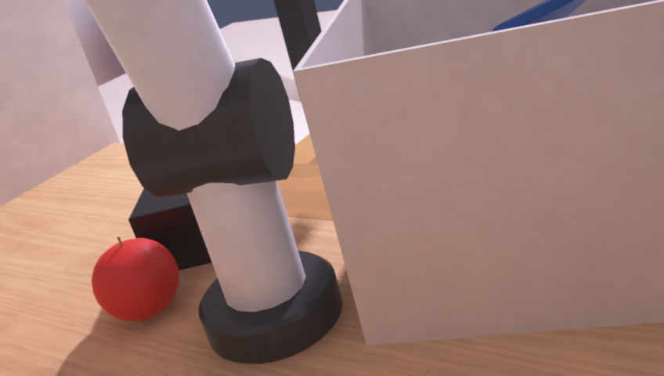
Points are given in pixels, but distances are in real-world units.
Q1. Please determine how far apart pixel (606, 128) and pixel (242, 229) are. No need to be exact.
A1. Roughly 0.26 m.

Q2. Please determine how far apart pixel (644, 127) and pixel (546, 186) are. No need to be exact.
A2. Roughly 0.07 m.

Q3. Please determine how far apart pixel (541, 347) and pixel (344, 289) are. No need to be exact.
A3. Roughly 0.18 m.

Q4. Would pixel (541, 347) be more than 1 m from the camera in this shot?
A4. No.

